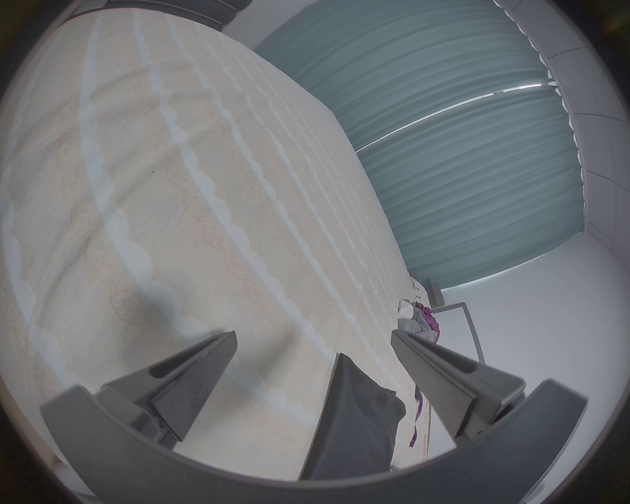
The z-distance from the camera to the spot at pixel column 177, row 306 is 8 cm.
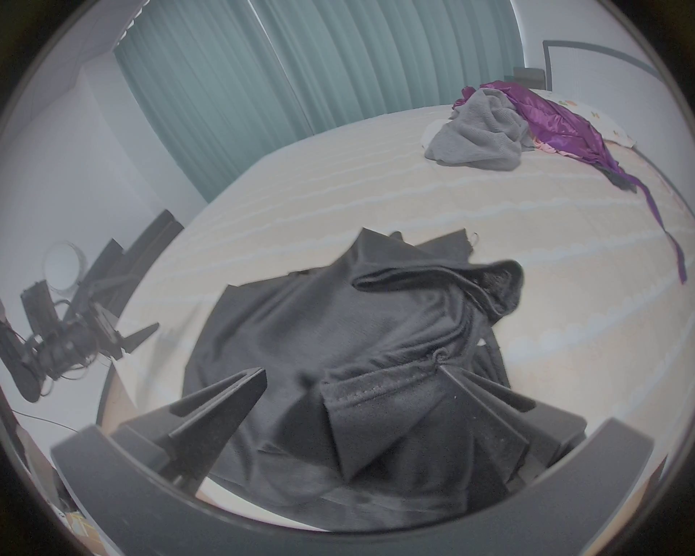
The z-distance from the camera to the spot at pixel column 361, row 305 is 14 cm.
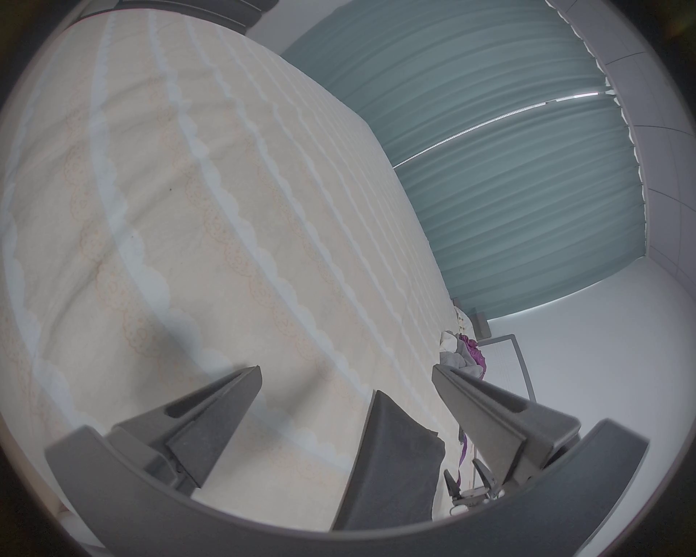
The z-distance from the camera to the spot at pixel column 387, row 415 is 18 cm.
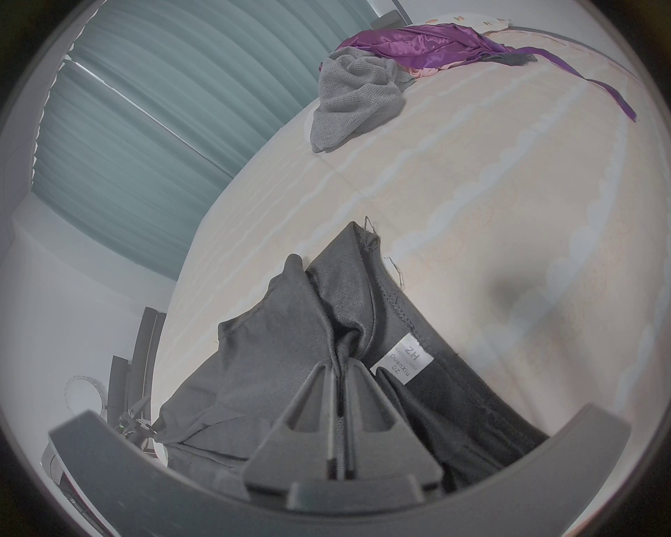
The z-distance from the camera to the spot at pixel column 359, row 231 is 14 cm.
